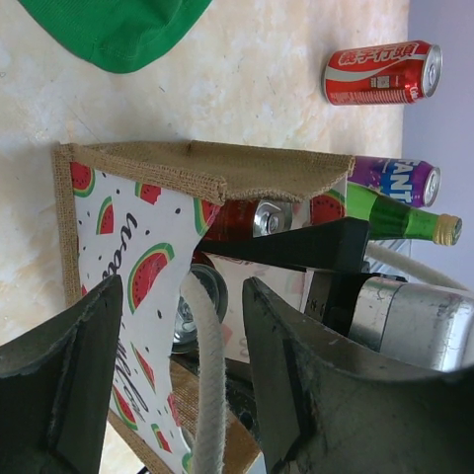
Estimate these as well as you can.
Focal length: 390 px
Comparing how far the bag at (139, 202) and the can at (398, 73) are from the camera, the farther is the can.
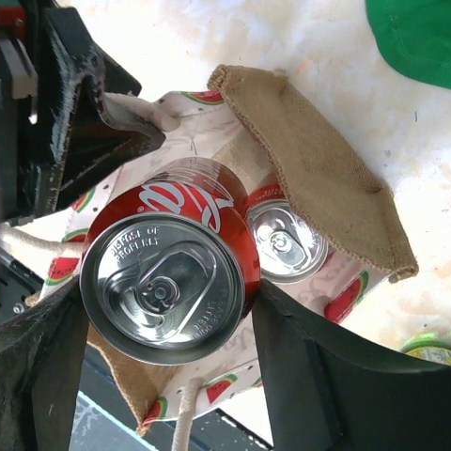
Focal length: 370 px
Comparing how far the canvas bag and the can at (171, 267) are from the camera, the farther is the canvas bag.
